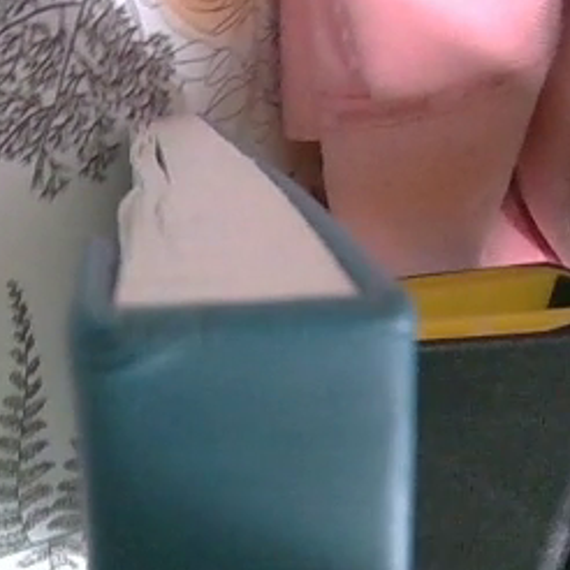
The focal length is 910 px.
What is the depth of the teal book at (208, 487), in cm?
4.8
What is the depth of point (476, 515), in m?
0.136
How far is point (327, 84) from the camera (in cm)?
18.1
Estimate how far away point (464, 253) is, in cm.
20.5
